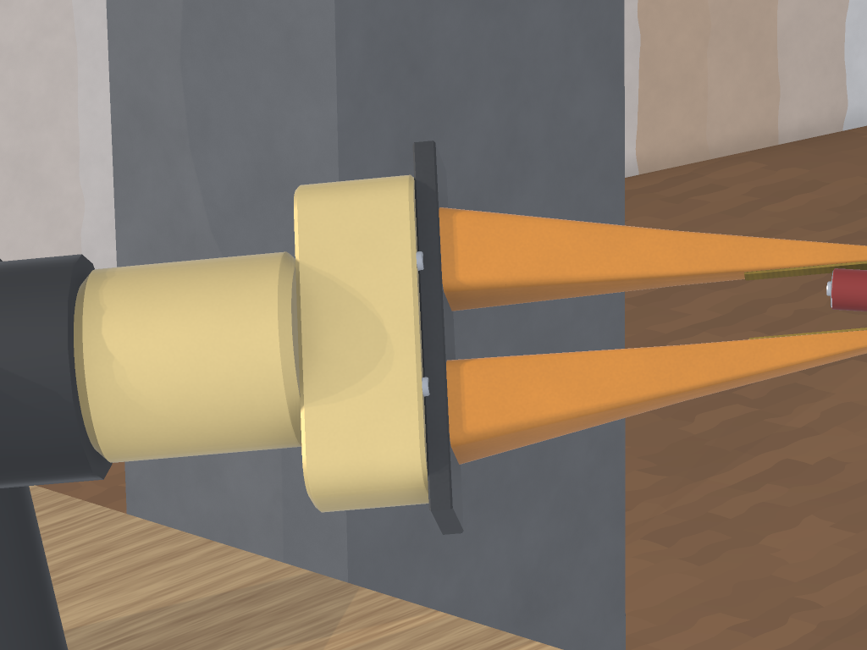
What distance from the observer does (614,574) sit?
307.8cm

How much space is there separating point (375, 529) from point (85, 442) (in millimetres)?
1849

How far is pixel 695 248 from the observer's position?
3.323ft

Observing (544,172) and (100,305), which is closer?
(100,305)

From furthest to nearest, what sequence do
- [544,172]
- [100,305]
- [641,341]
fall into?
[641,341] → [544,172] → [100,305]

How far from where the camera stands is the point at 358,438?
39.31 inches

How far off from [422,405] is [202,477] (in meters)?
1.936

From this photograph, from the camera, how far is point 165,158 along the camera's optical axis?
9.432 feet

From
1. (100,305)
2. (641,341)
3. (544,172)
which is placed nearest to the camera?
(100,305)

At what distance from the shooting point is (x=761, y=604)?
4132 millimetres

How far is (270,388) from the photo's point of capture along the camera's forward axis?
3.285ft

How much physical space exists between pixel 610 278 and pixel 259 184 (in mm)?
1812

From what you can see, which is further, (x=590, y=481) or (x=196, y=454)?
(x=590, y=481)

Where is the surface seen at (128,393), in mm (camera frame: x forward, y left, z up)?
(1005, 77, -17)

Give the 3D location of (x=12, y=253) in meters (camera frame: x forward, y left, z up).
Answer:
(5.189, 0.550, 0.093)

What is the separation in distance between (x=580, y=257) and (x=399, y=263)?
4.6cm

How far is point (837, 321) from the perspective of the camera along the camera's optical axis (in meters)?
5.100

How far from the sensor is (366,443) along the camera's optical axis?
3.274 feet

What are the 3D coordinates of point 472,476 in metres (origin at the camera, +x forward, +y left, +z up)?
(2.927, -0.028, -0.112)

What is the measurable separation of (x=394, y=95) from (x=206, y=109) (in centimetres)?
14.3

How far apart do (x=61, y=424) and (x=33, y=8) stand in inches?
163.87

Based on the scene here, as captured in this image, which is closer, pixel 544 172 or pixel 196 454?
pixel 196 454

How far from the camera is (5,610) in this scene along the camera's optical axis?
129.8cm
